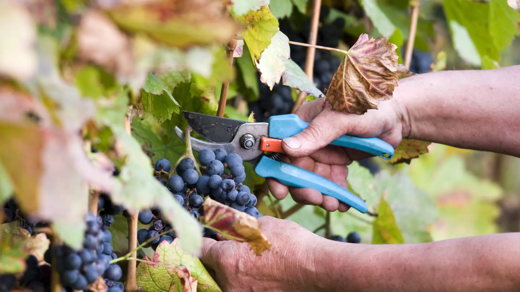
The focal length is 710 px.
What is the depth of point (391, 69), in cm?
61.8
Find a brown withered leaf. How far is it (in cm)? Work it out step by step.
Location: (364, 76)
Opposite edges: (340, 110), (389, 42)
Span in the image = sqrt((389 - 340)**2 + (110 - 42)**2) = 84 px
True span ~ 7.4 cm
Depth = focal length * true span / span in the image = 710 * 7.4 / 84 = 62.5 cm
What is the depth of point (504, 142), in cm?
75.4
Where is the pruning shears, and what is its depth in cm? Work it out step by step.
Location: (272, 143)
Opposite edges: (175, 128), (389, 159)
Span in the image = sqrt((389 - 175)**2 + (159 - 128)**2) = 216 px
True span ~ 20.3 cm
Depth = focal length * true span / span in the image = 710 * 20.3 / 216 = 66.7 cm
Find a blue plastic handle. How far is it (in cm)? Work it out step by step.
Location: (344, 140)
Opposite edges: (269, 122), (392, 151)
Span in the image = sqrt((392 - 269)**2 + (151 - 122)**2) = 126 px
True span ~ 12.2 cm
Depth = focal length * true span / span in the image = 710 * 12.2 / 126 = 68.7 cm
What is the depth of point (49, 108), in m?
0.394
